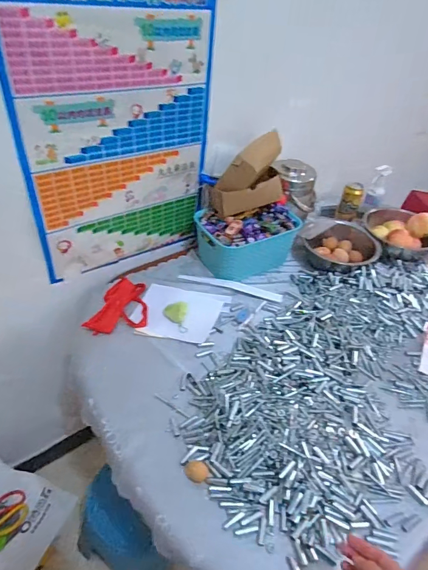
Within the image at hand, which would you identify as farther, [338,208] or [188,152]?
[338,208]

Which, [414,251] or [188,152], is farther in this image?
[414,251]

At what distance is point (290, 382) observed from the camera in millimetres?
812

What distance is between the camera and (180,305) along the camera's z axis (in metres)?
0.948

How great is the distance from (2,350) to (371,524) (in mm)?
1270

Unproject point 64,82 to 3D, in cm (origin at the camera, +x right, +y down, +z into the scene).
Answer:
(-28.9, -39.2, 72.9)

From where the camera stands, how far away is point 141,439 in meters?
0.735

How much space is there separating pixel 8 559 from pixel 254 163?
3.802 ft

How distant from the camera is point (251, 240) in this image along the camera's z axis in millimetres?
1018

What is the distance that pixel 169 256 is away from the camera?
3.845 ft

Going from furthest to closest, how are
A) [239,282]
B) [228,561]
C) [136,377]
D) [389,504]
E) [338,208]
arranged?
1. [338,208]
2. [239,282]
3. [136,377]
4. [389,504]
5. [228,561]

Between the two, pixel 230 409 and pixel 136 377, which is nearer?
pixel 230 409

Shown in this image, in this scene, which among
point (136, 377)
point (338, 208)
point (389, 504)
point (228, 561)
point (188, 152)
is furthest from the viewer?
point (338, 208)

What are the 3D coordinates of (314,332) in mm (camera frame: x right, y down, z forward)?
(246, 117, 922)

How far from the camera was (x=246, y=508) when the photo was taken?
2.116ft

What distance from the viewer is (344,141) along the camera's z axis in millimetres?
1897

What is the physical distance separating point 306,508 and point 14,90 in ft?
2.950

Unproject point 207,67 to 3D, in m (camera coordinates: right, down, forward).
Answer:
(-0.017, -0.516, 0.892)

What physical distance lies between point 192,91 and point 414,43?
1299 millimetres

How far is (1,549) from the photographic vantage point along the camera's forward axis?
36.15 inches

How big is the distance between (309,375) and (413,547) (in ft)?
1.106

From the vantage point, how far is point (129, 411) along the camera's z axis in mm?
776

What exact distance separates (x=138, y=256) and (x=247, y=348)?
16.93 inches
